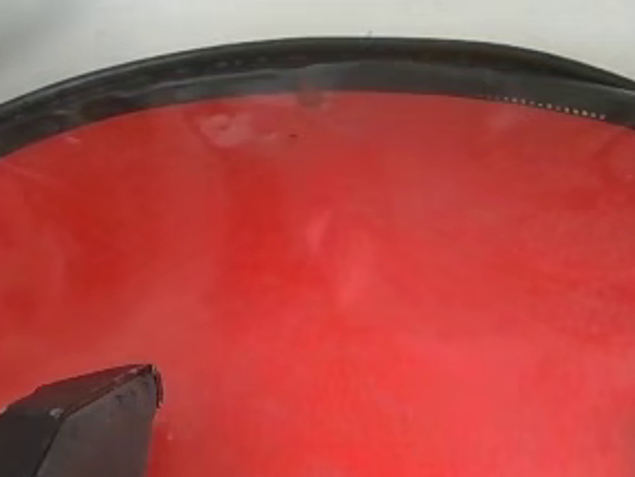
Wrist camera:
Q1. Point (406, 250) or point (142, 380): which one is nearer the camera?
A1. point (142, 380)

Q2. Which is farther out, point (93, 204) or point (614, 378)?
A2. point (93, 204)

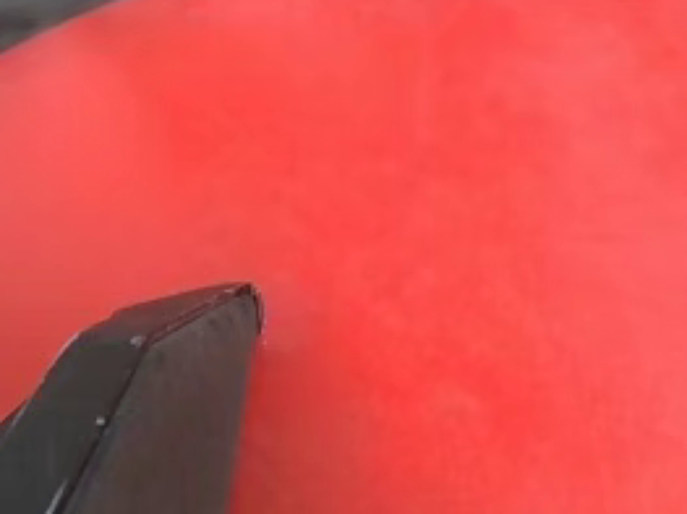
Q3. Point (207, 32) or point (466, 199): which one is nearer the camera?
A3. point (466, 199)

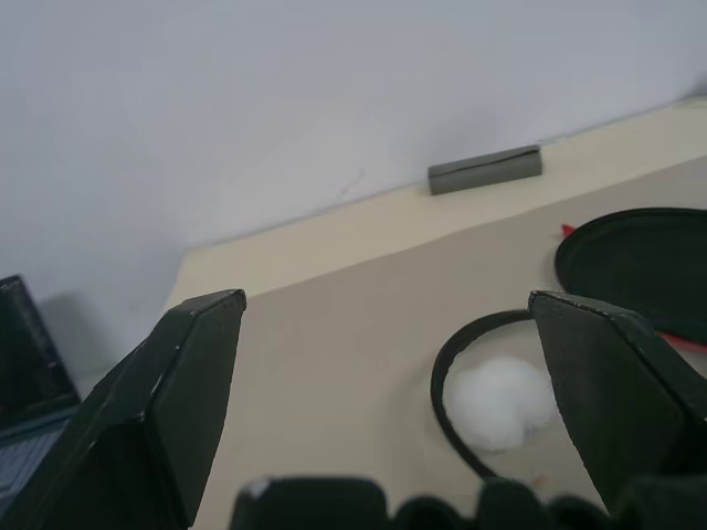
Q4. Point (460, 430) or point (463, 180): which one is nearer the camera?
A4. point (460, 430)

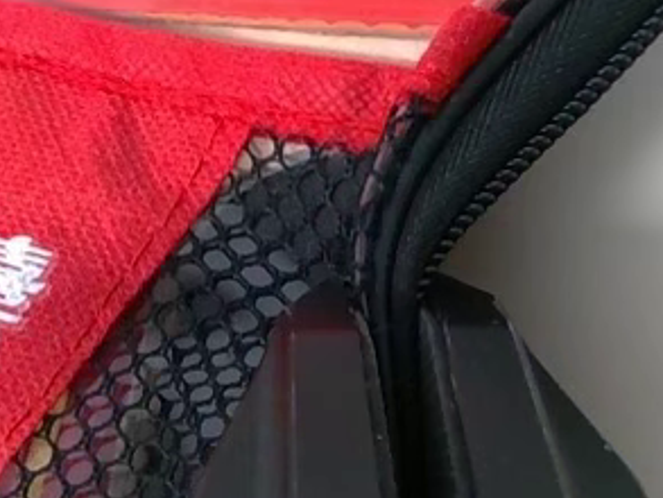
Q5. Point (69, 435) or point (505, 474): which one is nearer the camera?
A5. point (505, 474)

